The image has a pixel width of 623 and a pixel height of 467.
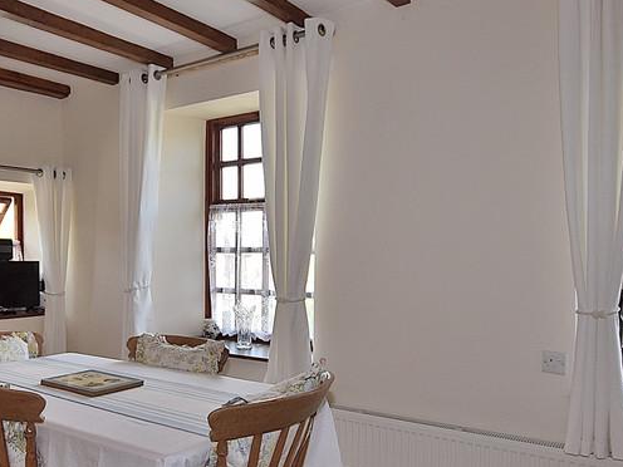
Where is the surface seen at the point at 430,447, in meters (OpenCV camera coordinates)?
(0.56, 1.04, 3.07)

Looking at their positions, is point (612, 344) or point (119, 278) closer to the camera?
point (612, 344)

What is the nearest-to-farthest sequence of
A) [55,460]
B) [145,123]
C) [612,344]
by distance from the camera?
[55,460] → [612,344] → [145,123]

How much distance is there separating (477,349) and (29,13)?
2.89 metres

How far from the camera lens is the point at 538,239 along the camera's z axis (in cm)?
296

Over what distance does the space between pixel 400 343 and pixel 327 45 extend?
1.63 metres

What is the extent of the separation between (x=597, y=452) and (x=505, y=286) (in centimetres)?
78

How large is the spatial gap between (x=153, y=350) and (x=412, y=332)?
131cm

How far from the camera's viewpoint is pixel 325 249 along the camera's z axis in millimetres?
3546

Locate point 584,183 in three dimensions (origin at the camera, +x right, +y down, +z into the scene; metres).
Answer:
(1.12, -0.20, 2.77)

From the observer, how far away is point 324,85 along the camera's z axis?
11.3 ft

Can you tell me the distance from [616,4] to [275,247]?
76.0 inches

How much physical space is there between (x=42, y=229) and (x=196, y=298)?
138cm

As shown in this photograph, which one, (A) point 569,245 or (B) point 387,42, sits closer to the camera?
(A) point 569,245

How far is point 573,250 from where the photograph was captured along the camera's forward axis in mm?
2763

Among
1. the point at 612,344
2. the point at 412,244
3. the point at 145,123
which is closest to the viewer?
the point at 612,344

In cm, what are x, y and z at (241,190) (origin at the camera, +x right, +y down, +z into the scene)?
(-52, -31, 448)

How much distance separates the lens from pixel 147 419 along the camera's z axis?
2063 mm

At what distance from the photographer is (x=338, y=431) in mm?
3335

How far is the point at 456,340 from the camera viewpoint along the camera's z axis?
3.13 m

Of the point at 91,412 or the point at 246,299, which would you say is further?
the point at 246,299

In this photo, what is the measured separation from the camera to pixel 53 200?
4775 millimetres

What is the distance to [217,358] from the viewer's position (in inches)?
111
